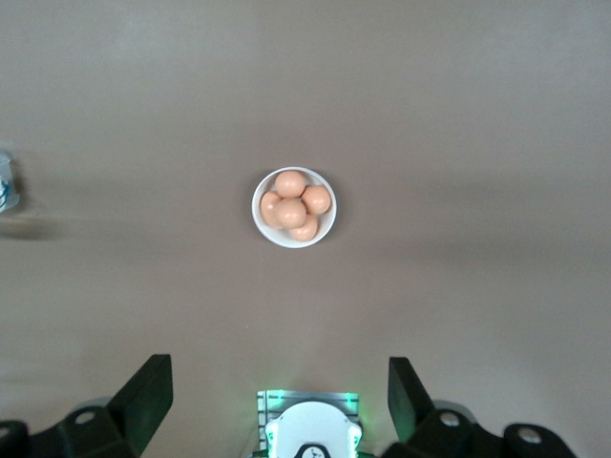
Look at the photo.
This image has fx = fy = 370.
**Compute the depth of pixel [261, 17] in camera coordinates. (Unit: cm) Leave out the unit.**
48.1

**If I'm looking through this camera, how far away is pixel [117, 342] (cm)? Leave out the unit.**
67.9

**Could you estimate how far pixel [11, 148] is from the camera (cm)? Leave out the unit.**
55.7

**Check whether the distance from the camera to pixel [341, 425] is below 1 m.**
yes

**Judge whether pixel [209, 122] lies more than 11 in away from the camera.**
yes

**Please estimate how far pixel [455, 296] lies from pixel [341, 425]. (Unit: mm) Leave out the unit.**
323

